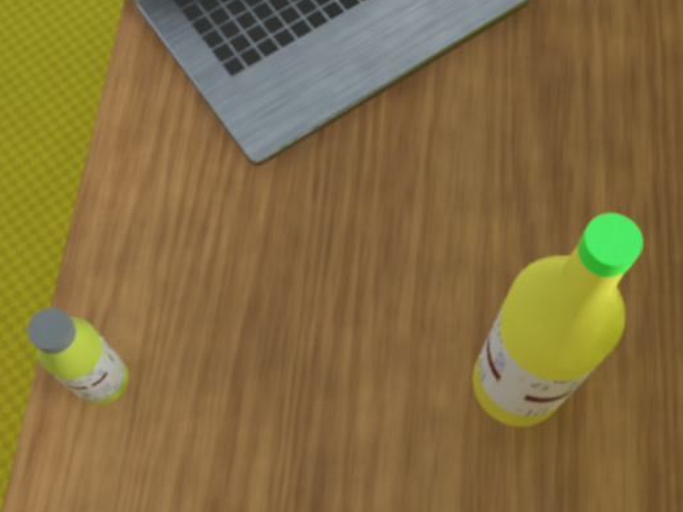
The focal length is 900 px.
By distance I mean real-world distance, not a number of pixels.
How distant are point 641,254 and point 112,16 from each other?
1248 mm

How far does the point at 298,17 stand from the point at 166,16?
0.422 feet

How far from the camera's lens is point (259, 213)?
812mm

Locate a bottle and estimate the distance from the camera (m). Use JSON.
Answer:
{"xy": [77, 355], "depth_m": 0.650}

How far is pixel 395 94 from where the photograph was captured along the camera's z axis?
2.814 feet

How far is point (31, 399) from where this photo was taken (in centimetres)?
75.1

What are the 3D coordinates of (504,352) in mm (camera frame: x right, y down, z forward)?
(112, 66, 611)

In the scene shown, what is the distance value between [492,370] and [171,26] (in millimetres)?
466

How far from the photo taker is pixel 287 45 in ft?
2.842

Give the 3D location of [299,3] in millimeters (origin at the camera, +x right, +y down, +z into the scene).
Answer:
(-41, -248, 883)

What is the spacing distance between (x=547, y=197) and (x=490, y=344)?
0.214m

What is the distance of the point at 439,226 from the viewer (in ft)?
2.640

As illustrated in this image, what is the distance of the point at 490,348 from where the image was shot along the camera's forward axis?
2.141ft

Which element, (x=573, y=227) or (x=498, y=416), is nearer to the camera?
(x=498, y=416)

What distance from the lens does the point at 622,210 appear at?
80.8 centimetres

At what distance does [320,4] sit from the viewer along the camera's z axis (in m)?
0.883
